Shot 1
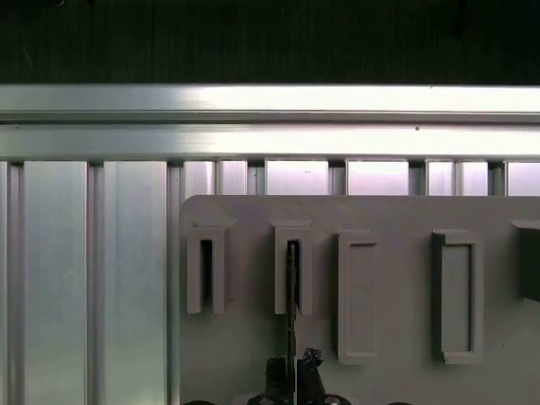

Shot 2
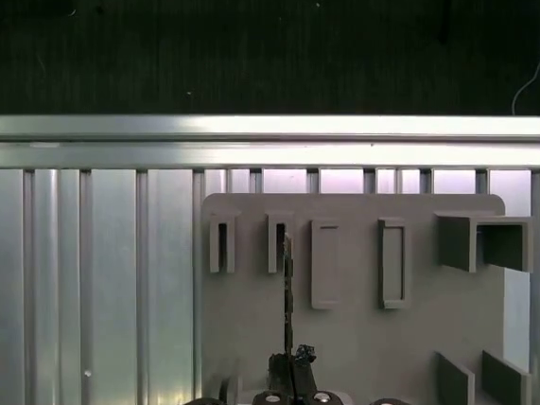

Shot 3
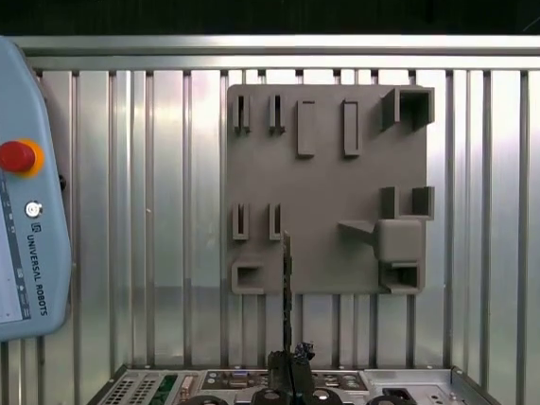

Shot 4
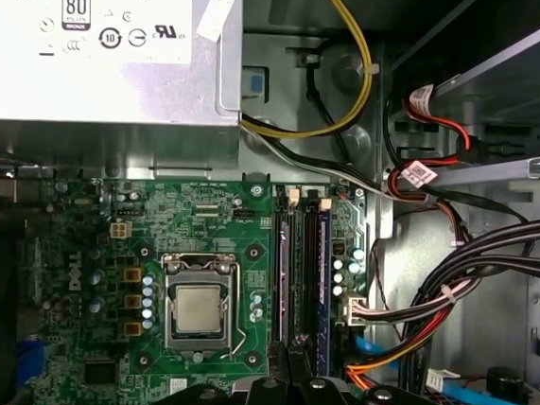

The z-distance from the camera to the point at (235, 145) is 6.3 inches.
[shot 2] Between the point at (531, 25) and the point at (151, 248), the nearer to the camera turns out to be the point at (151, 248).
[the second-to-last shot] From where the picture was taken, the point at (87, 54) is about 15.6 inches away.
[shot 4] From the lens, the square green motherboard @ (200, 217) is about 10.2 inches away.
